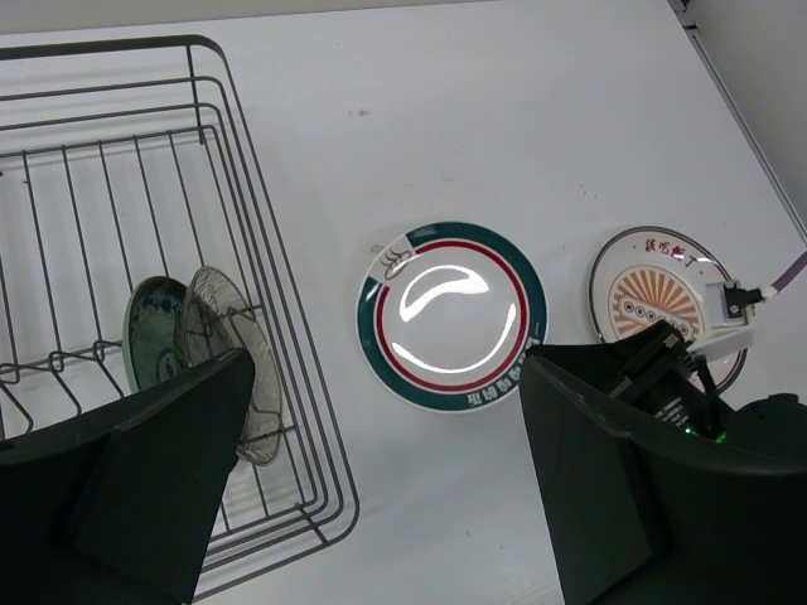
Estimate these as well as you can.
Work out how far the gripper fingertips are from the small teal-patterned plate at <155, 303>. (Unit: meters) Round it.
Around 0.25 m to the small teal-patterned plate at <155, 303>.

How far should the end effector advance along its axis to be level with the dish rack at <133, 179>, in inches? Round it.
12 in from the fingertips.

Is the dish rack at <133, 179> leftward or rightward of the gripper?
Should be left.

